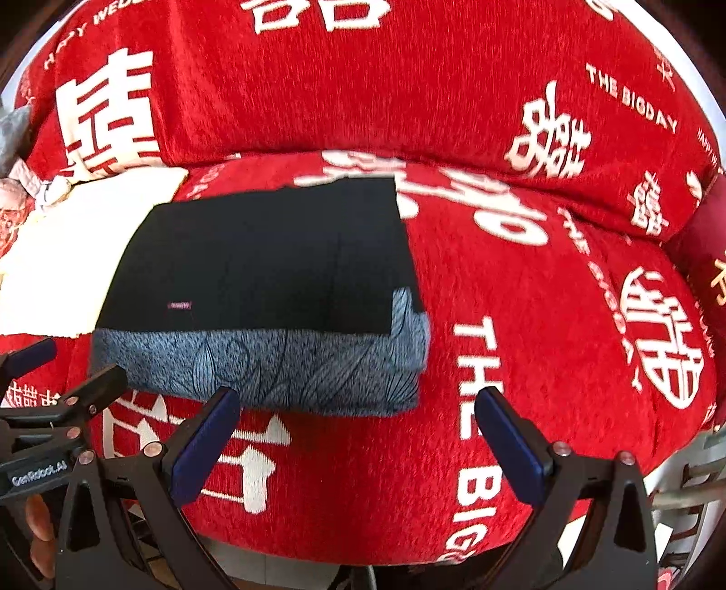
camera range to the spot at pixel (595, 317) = 25.5 cm
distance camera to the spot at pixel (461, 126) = 32.6 cm
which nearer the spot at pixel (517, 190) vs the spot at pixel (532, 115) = the spot at pixel (532, 115)
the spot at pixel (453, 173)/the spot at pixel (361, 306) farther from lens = the spot at pixel (453, 173)
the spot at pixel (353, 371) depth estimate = 14.7 cm
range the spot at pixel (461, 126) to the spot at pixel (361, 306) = 34.4 cm
